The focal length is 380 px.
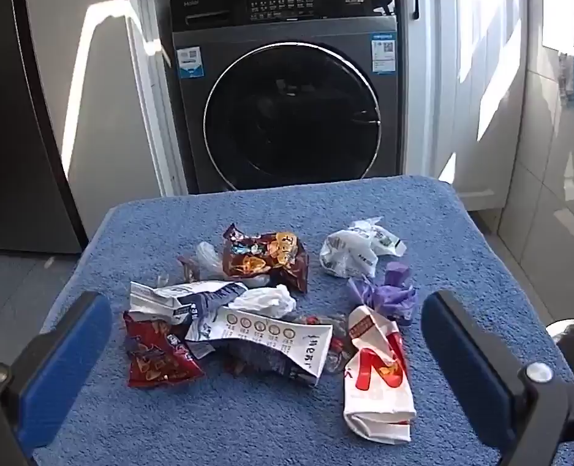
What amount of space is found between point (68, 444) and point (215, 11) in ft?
3.08

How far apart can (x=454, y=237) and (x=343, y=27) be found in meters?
0.62

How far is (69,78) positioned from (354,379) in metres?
0.99

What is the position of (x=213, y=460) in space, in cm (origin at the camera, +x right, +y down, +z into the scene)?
(-5.8, 19.4, 27.1)

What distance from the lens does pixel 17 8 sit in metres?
0.74

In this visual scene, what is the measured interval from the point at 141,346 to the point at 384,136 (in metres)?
0.87

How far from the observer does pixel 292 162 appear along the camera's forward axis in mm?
1030

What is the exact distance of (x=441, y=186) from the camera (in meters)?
0.61

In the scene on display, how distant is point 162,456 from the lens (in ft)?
0.89

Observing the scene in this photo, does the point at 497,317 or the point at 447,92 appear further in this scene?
the point at 447,92

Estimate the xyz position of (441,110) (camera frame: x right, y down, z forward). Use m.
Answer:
(0.451, -0.340, 0.981)

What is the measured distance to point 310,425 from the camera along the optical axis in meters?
0.30

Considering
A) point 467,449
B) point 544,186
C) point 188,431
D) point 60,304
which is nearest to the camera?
point 467,449

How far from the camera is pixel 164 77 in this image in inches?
37.15

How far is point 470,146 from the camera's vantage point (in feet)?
3.42

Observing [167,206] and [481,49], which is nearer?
[167,206]

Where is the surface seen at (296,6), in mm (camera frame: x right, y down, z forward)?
(29, -552, 803)

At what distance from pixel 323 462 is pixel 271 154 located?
2.815ft

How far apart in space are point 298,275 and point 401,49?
2.475 feet

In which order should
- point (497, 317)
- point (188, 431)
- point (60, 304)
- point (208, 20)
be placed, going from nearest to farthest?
1. point (188, 431)
2. point (497, 317)
3. point (60, 304)
4. point (208, 20)

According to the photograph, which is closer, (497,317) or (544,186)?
(497,317)

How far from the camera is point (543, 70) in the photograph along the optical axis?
0.81 meters

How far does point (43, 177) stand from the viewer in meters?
1.07
